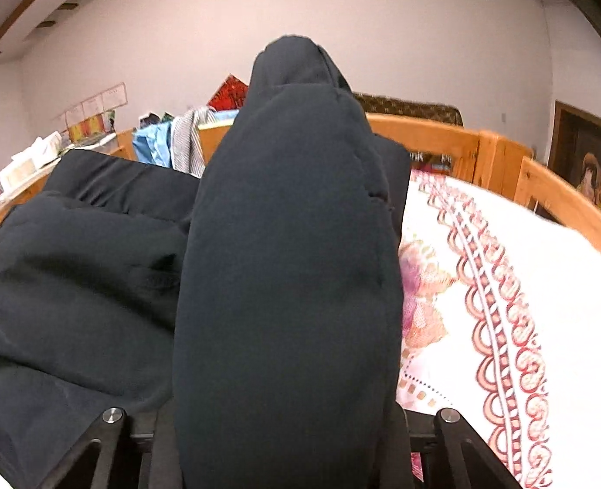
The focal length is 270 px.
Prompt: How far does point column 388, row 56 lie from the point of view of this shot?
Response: Maybe 159 cm.

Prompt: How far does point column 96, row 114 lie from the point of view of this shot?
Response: Maybe 163 cm.

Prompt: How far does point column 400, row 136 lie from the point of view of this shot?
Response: Maybe 49 cm.

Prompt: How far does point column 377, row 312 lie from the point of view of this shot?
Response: Maybe 7 cm.

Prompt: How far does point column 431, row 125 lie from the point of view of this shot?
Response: Maybe 47 cm.

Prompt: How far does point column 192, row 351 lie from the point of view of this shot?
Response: Maybe 6 cm.

